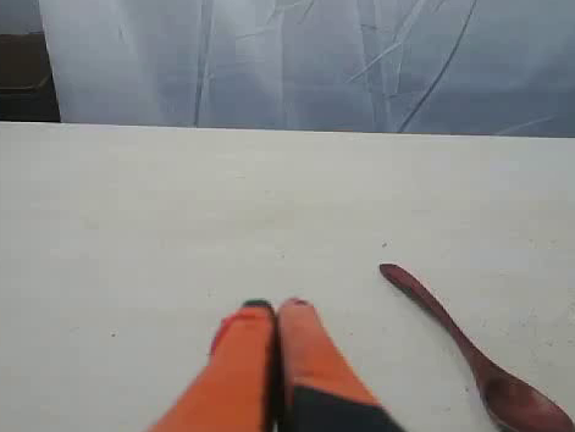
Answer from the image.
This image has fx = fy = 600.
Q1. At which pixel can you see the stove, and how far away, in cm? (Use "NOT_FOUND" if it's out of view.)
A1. NOT_FOUND

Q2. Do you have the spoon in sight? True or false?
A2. True

